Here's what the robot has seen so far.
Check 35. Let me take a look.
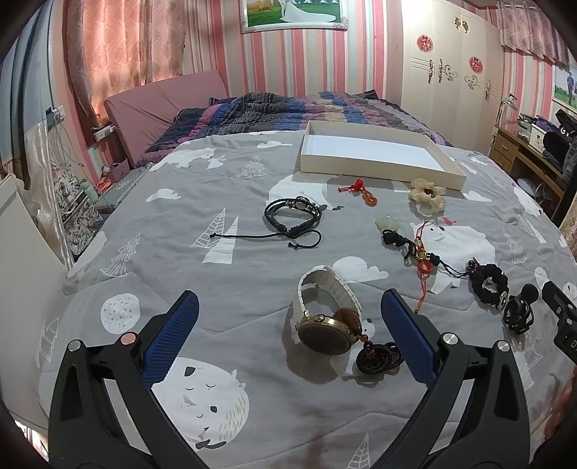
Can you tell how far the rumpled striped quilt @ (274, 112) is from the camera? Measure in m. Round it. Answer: 1.6
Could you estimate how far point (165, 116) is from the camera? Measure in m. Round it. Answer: 1.5
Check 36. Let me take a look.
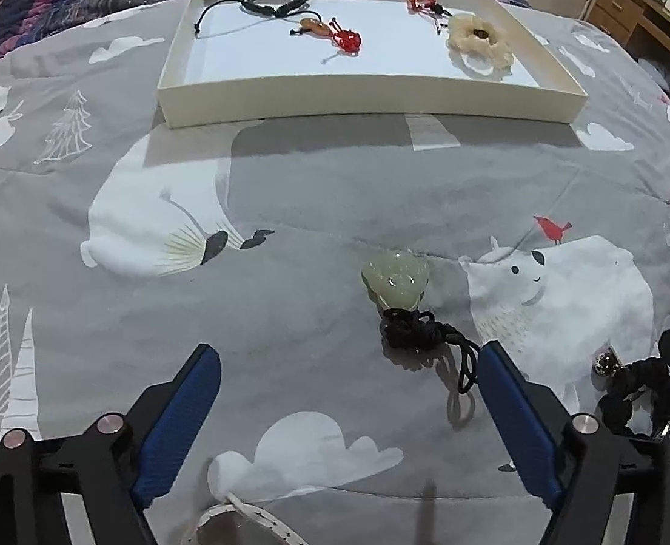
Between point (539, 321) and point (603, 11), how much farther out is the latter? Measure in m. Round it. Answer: 1.3
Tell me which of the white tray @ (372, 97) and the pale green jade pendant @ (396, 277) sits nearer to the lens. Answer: pale green jade pendant
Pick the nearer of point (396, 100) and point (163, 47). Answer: point (396, 100)
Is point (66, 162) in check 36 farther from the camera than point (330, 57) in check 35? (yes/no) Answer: No
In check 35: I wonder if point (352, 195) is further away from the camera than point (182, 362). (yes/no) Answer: Yes
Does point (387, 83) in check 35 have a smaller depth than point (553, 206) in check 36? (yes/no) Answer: No
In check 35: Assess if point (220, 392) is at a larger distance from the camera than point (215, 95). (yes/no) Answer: No
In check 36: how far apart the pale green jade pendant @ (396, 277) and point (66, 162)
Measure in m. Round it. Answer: 0.2
